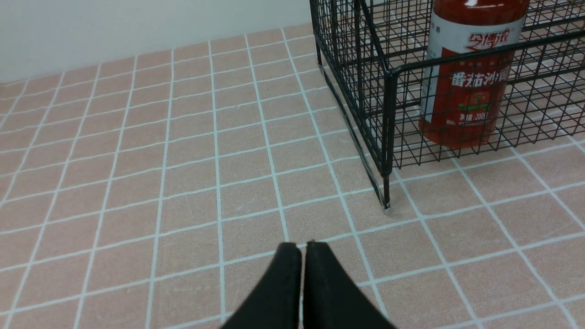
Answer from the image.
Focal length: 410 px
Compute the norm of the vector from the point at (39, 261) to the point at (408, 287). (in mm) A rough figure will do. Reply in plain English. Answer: The direct distance between the point at (39, 261) and the point at (408, 287) works out to 269 mm.
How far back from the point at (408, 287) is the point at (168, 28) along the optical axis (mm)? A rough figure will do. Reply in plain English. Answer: The front-to-back separation from the point at (408, 287) back to the point at (168, 28) is 269 mm.
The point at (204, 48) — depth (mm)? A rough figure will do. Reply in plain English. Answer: The distance from the camera to the point at (204, 48) is 544 mm.
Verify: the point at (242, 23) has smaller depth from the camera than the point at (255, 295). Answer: no
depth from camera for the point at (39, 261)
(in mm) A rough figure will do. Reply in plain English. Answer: The camera sees the point at (39, 261) at a depth of 312 mm.
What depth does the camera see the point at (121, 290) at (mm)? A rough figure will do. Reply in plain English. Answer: The distance between the camera and the point at (121, 290) comes out to 285 mm.
